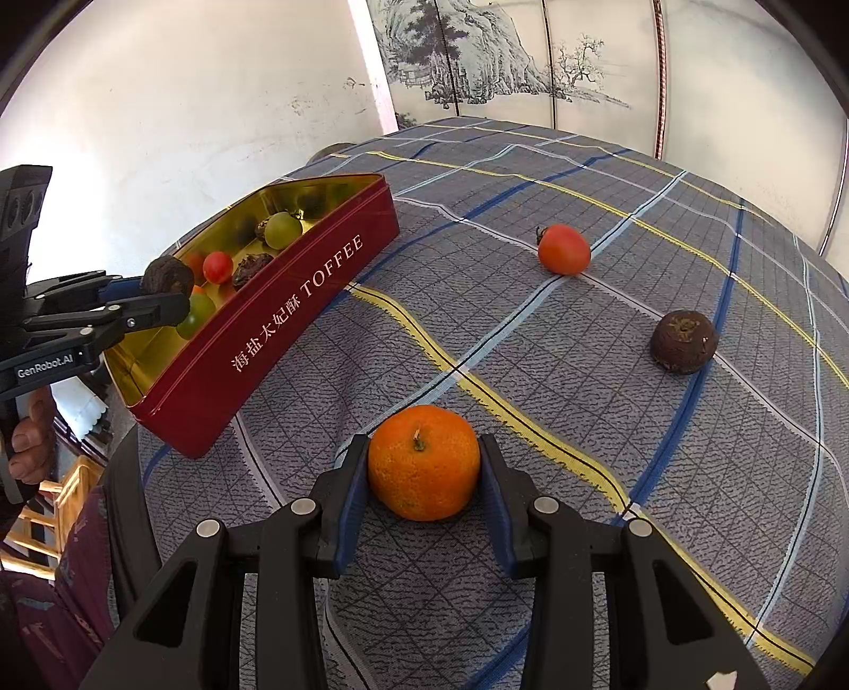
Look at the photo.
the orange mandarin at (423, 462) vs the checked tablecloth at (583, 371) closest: orange mandarin
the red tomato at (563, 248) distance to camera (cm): 17.2
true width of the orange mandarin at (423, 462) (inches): 1.5
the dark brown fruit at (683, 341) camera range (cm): 11.9
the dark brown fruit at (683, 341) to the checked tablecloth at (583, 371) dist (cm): 5.5
